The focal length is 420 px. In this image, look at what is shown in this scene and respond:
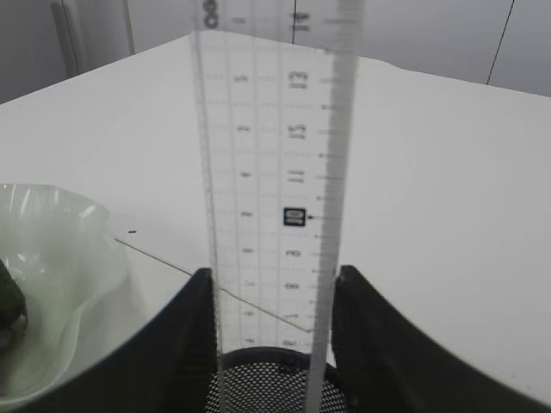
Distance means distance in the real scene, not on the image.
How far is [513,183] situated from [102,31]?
123.1 cm

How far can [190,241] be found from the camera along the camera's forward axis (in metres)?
0.379

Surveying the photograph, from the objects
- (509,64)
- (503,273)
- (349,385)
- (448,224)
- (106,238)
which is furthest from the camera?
(509,64)

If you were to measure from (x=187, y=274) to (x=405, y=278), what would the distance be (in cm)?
17.8

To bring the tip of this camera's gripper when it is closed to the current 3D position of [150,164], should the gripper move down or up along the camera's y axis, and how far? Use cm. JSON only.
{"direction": "up", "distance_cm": 5.5}

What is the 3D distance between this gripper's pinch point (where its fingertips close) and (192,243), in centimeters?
26.7

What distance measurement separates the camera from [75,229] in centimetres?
33.2

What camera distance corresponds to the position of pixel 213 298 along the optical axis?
0.356ft

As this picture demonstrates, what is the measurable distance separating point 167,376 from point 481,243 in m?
0.370

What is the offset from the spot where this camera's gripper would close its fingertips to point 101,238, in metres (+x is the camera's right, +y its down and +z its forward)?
(-0.131, 0.011, 0.198)

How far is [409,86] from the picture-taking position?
0.691 m

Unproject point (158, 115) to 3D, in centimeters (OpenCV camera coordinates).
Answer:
(-16.5, -10.4, 59.0)

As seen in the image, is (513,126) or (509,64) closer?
(513,126)

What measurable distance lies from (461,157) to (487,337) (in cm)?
26.0

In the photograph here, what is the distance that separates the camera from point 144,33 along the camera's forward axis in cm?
118.8

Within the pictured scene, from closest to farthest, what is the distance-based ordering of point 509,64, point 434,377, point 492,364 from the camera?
point 434,377 → point 492,364 → point 509,64

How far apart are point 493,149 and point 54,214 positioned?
0.486 metres

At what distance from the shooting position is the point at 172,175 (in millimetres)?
465

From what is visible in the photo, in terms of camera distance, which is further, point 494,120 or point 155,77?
point 155,77

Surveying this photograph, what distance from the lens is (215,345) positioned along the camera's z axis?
0.111m

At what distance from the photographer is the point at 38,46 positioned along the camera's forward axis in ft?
4.035

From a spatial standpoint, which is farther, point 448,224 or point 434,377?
point 448,224

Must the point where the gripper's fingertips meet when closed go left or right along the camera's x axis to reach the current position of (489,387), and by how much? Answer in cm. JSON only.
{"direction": "right", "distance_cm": 3.3}

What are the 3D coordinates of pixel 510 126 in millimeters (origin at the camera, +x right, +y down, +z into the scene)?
(316, -88, 578)

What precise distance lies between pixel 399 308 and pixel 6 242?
31.4cm

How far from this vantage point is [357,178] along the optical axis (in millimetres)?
467

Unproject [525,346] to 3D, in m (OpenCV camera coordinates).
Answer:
(0.172, 0.108, 0.296)
